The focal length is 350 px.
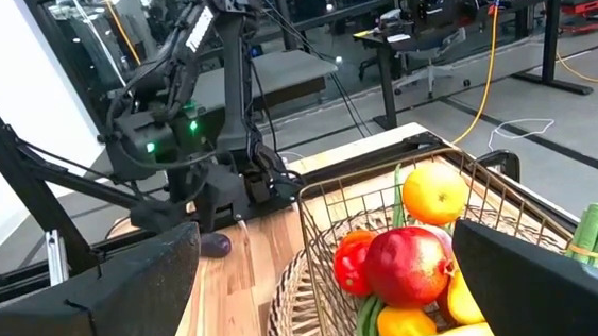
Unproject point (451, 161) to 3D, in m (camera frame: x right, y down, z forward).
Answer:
(0.289, -0.013, 0.647)

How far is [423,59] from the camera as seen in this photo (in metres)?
3.499

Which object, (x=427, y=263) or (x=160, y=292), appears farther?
(x=427, y=263)

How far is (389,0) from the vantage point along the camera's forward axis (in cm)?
344.4

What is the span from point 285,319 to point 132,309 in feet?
1.293

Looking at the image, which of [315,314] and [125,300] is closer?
[125,300]

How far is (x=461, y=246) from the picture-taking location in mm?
102

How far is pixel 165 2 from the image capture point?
10.672 feet

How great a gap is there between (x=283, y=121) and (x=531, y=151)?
224.2cm

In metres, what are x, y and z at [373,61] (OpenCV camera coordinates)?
(0.794, -1.139, 3.690)

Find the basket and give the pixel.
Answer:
(313, 234)

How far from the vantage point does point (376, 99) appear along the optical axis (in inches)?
137.31

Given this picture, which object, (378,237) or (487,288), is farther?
(378,237)

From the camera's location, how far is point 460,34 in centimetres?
313.2

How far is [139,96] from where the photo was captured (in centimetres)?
44.7

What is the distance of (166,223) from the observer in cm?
47.6

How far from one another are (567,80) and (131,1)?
383.9 cm

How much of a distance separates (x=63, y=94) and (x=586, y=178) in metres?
4.046
